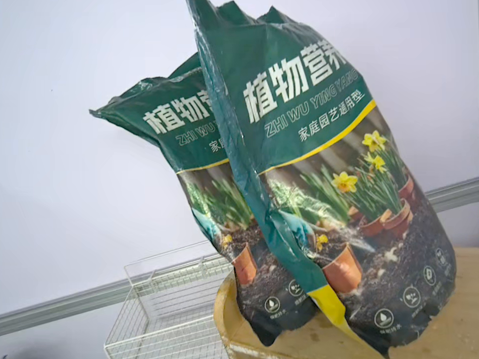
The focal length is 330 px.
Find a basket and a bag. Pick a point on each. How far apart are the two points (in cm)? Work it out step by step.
Basket: at (168, 311), depth ≈ 68.3 cm
Bag: at (346, 217), depth ≈ 28.8 cm
Offset in the image plane ≈ 31.5 cm
Depth offset = 68.3 - 28.8 = 39.5 cm
Distance = √(offset in the image plane² + depth offset²) = √(31.5² + 39.5²) = 50.5 cm
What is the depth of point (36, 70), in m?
0.529
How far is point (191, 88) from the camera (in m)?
0.380
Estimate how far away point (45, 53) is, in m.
0.521
